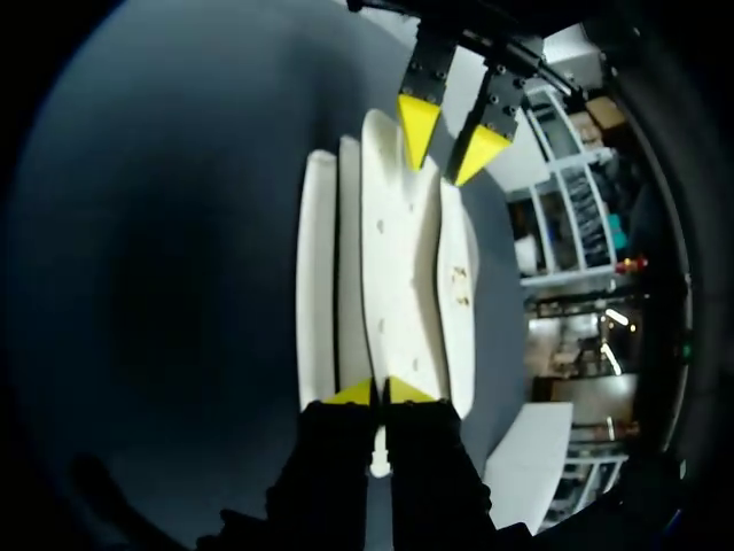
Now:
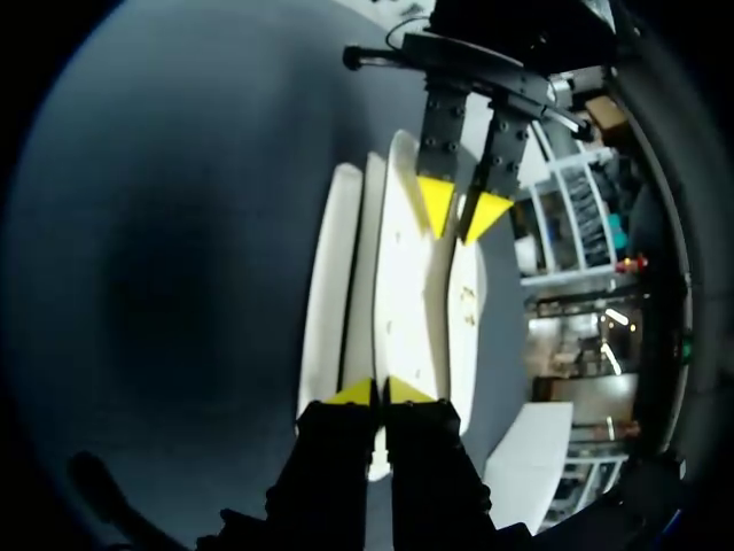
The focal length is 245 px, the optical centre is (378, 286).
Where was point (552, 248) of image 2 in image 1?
[552, 248]
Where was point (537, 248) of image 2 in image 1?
[537, 248]
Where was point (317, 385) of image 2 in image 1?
[314, 384]
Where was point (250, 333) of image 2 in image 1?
[248, 333]
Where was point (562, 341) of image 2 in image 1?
[562, 341]
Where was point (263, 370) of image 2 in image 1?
[260, 370]
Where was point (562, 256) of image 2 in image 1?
[562, 257]
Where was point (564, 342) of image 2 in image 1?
[564, 342]
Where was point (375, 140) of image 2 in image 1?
hidden
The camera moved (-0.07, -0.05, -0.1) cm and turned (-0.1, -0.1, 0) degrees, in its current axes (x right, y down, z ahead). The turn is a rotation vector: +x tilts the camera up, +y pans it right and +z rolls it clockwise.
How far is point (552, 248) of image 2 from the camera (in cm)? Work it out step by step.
Same point in image 1: (552, 248)
Lens distortion: too large to triangulate
Depth by eye ≈ 221.1 cm
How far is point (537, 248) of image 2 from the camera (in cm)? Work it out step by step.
Same point in image 1: (537, 248)
Lens distortion: too large to triangulate
Depth by eye ≈ 224.4 cm
